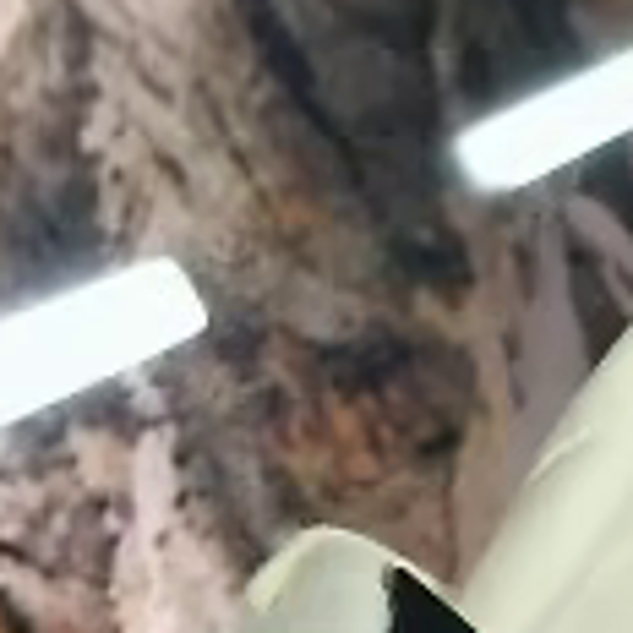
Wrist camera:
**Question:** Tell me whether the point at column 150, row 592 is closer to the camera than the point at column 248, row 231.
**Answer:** yes

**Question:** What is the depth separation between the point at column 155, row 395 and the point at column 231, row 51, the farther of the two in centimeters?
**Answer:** 7.6 centimetres

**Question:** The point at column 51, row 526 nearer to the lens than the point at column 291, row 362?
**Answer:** yes

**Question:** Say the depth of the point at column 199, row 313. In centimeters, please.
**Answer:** 51.6 centimetres

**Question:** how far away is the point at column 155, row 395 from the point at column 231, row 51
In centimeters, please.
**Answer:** 16.3 centimetres

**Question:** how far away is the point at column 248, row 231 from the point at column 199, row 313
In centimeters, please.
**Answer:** 4.7 centimetres

